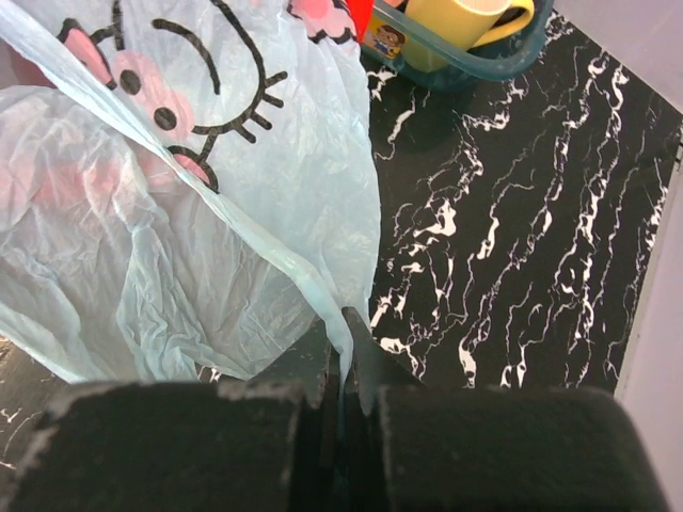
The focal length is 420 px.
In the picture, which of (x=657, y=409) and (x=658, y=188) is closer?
(x=657, y=409)

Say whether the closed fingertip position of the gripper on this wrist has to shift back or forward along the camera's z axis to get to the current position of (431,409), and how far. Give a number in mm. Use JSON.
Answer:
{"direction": "back", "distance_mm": 116}

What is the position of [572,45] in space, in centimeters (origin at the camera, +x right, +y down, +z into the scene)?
(29.5, -28.0, 53.7)

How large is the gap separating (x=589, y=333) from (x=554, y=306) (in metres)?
0.053

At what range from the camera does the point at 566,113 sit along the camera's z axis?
509 mm

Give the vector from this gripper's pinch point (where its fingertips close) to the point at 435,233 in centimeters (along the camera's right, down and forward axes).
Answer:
(9.2, -4.7, 27.1)

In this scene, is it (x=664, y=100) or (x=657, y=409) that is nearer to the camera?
(x=657, y=409)

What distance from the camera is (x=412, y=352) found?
387mm

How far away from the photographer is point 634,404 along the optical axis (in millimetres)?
453

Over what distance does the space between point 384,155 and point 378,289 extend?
136mm

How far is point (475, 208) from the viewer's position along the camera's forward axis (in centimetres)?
44.0

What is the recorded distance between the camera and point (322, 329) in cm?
11.6

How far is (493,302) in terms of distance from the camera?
42.5 centimetres

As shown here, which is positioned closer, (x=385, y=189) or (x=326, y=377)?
(x=326, y=377)

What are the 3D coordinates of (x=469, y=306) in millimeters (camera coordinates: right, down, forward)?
(122, 46, 415)

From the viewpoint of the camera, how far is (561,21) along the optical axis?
54.0 centimetres

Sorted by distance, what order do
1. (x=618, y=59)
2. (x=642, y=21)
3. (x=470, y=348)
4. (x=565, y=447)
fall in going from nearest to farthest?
(x=565, y=447)
(x=470, y=348)
(x=642, y=21)
(x=618, y=59)

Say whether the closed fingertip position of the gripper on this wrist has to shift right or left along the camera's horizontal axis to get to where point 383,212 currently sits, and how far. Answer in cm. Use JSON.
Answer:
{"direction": "right", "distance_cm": 3.9}

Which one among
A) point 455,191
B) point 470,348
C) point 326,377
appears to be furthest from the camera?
point 455,191

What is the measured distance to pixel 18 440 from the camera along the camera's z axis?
288mm

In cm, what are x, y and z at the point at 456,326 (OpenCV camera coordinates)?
(10.7, 6.5, 40.6)

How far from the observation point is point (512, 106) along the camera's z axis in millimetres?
485

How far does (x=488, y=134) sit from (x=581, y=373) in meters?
0.277

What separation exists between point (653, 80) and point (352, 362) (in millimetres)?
685

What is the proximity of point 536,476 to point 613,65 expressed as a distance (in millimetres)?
686

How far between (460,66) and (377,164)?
0.115 meters

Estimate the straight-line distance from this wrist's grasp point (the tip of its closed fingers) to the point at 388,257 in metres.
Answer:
0.255
